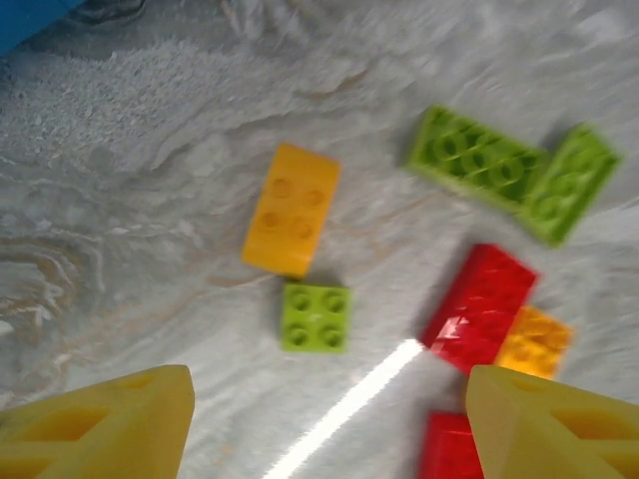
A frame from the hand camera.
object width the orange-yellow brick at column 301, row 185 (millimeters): 31
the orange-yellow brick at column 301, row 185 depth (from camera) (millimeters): 182
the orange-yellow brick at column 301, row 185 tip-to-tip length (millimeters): 60
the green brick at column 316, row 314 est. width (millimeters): 31
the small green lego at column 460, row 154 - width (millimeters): 33
